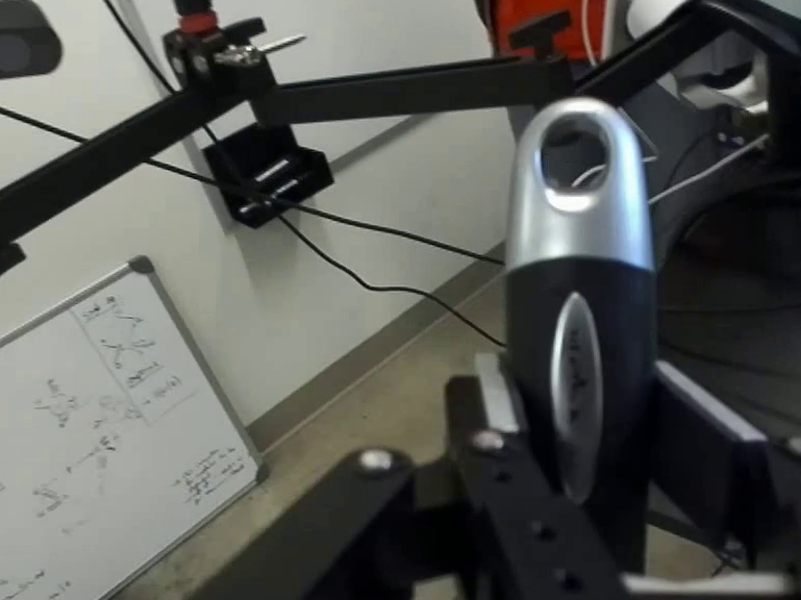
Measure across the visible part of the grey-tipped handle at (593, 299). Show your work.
Physical size ≈ 3.0 cm
Edge pixels: (505, 299), (656, 299)
Size in the image = 656 − 505 = 151 px
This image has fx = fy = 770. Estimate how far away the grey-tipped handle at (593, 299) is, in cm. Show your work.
Distance = focal length × physical size ÷ size in the image = 770 × 3.0 ÷ 151 = 15.3 cm
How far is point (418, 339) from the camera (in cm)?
238.2
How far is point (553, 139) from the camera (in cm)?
16.0
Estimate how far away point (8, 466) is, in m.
1.614
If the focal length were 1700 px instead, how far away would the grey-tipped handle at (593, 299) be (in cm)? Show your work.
Distance = focal length × physical size ÷ size in the image = 1700 × 3.0 ÷ 151 = 33.8 cm
